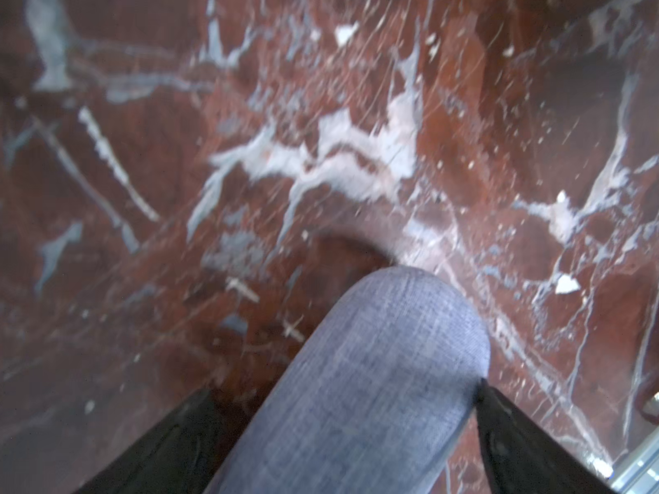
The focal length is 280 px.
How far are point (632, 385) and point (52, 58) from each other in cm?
30.7

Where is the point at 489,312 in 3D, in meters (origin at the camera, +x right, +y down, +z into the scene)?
(0.076, 0.029, 0.127)

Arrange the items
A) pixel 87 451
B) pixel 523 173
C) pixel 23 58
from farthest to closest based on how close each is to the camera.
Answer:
pixel 523 173, pixel 87 451, pixel 23 58

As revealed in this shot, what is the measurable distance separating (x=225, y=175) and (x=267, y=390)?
0.244ft

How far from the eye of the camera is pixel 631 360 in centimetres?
16.1

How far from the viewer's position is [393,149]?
10.2 cm

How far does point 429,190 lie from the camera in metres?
0.11

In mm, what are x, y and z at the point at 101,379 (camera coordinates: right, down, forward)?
(-72, 40, 93)

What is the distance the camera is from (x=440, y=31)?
0.321 ft

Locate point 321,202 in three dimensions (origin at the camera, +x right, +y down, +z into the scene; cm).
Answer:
(-0.3, -1.5, 9.9)

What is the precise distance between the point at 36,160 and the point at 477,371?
0.14 m

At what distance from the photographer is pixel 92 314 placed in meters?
0.09

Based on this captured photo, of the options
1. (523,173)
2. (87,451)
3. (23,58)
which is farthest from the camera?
(523,173)

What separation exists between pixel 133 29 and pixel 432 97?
9.5 cm

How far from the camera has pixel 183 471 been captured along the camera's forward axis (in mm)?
83

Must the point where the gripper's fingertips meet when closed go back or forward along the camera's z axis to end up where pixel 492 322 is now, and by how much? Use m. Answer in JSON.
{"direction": "forward", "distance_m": 0.033}

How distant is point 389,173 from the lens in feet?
0.34

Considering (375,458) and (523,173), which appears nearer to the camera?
(375,458)

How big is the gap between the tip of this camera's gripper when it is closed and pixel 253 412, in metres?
0.04

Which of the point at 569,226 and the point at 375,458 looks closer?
the point at 375,458

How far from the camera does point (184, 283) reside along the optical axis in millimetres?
93

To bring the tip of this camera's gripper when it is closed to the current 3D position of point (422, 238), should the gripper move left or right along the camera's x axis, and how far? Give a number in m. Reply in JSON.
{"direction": "right", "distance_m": 0.033}

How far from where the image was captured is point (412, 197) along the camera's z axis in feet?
0.35

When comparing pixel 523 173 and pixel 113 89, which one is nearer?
pixel 113 89

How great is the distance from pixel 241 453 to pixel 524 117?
0.15 m

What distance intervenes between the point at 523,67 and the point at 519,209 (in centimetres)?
5.5

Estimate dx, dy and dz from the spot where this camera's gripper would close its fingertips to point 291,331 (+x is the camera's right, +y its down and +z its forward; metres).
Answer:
(-0.019, -0.021, 0.009)
